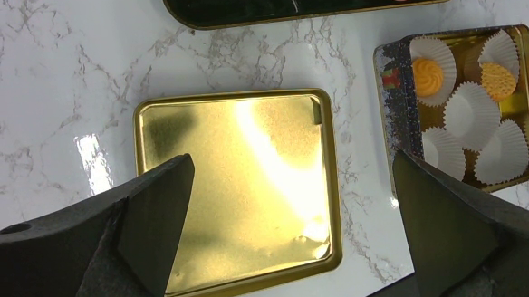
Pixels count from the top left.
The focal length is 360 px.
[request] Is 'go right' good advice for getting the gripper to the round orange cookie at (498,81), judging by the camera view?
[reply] Yes.
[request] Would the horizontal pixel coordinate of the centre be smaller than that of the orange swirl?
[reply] Yes.
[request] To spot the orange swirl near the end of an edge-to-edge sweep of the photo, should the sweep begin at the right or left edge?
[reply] Left.
